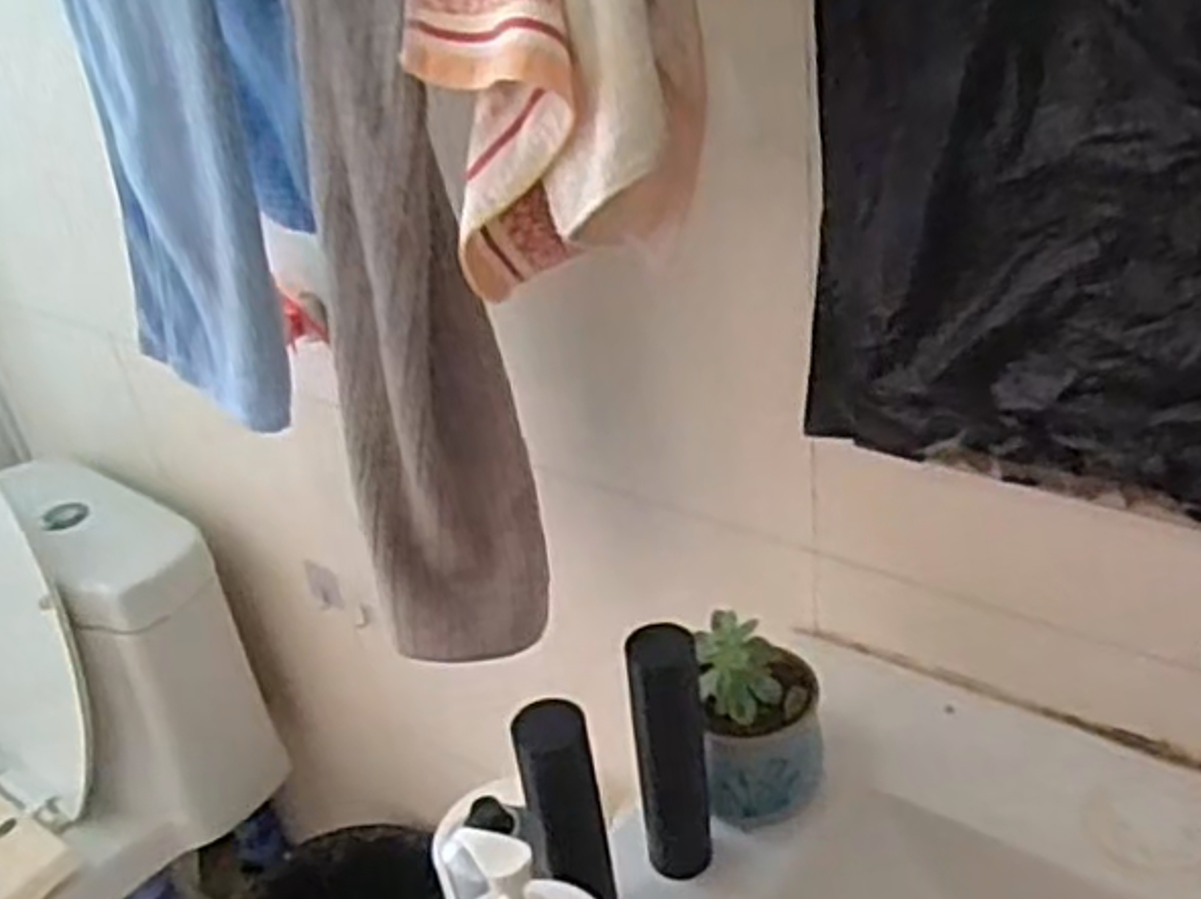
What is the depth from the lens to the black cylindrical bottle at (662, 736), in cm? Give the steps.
Edges: (658, 622), (685, 881)
Real span across the line of sight: about 15.8 cm
Span in the image = sqrt((685 - 658)^2 + (881 - 622)^2) = 260 px
Focal length: about 1230 px
Depth = focal length * real span / span in the image = 1230 * 15.8 / 260 = 74.7 cm
